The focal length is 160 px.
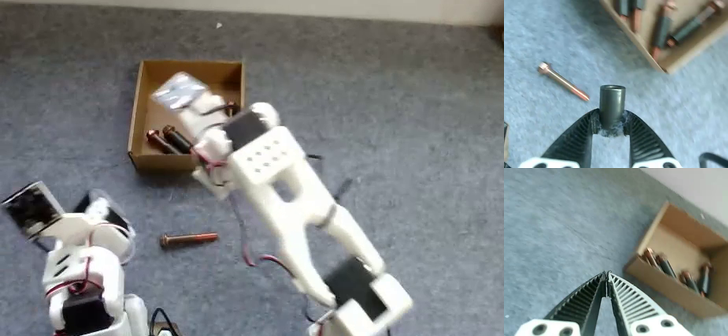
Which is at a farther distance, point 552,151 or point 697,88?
point 697,88

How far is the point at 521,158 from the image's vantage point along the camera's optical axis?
9.19 inches

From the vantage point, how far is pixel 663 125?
227mm

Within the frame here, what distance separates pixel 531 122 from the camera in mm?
222

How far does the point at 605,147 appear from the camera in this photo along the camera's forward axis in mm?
232

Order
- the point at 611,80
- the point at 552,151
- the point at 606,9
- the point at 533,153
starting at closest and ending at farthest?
1. the point at 552,151
2. the point at 606,9
3. the point at 611,80
4. the point at 533,153

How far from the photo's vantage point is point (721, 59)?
0.683 ft

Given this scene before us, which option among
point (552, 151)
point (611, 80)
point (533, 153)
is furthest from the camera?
point (533, 153)

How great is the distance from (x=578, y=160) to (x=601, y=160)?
0.179 meters

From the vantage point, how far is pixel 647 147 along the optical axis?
8.7 centimetres

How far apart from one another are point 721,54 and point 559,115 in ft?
0.760

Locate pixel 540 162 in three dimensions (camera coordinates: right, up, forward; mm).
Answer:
(-35, -34, 69)

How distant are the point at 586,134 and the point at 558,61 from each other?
13.8 centimetres

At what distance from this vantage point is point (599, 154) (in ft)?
0.769

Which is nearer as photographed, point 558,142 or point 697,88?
point 558,142

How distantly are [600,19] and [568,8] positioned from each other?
39mm

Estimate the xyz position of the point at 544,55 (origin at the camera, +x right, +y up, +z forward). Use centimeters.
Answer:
(-9.6, 3.6, 20.1)

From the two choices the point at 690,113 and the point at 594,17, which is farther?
the point at 690,113

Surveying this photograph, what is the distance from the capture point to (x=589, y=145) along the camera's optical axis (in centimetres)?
9.1

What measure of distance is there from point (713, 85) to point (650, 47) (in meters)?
0.103

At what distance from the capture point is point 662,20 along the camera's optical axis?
0.182 metres

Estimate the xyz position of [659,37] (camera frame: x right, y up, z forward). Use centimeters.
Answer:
(4.6, 5.6, 18.7)
